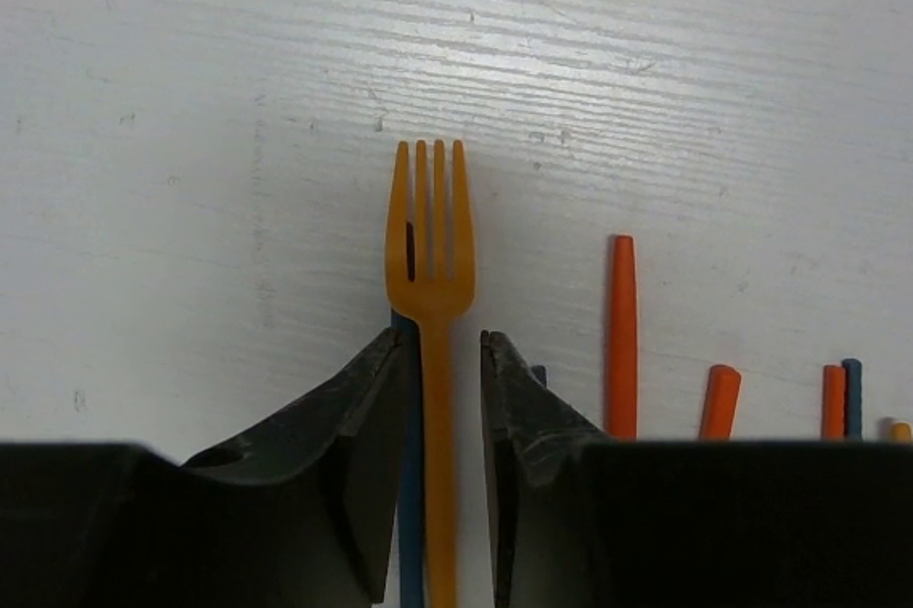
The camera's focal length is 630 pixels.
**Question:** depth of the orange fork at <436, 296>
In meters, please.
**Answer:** 0.161 m

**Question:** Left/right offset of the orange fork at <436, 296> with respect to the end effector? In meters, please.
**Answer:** left 0.002 m

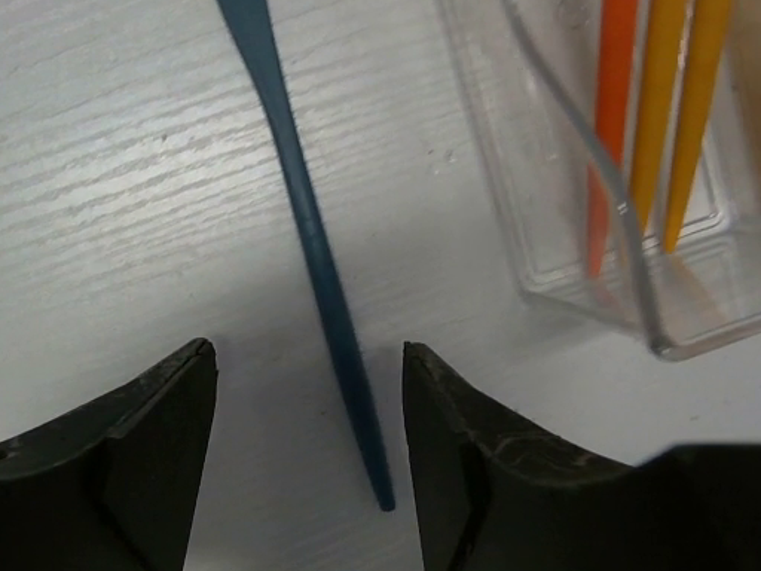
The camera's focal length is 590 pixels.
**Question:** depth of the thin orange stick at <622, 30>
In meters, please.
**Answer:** 0.137 m

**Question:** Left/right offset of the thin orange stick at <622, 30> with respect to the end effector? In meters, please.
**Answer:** right 0.075 m

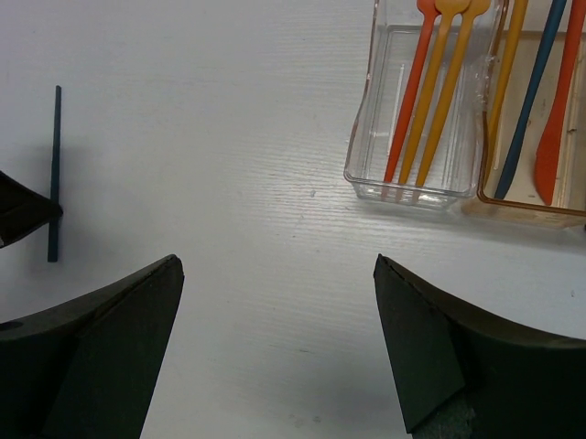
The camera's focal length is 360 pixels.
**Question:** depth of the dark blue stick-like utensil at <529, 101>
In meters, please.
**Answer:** 0.242 m

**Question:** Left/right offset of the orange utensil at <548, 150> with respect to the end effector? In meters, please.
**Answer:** right 0.186 m

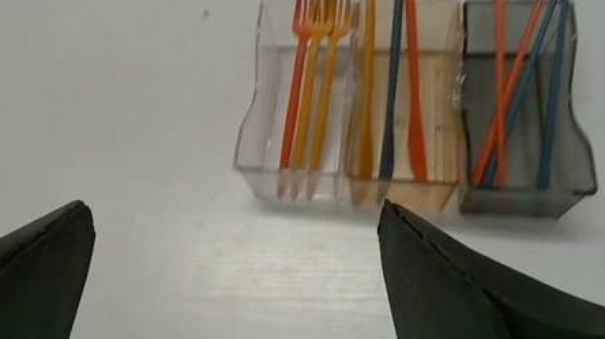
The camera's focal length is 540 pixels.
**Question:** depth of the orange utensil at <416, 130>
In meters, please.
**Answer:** 0.427 m

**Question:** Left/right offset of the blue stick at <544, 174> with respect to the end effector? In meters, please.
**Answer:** right 0.225 m

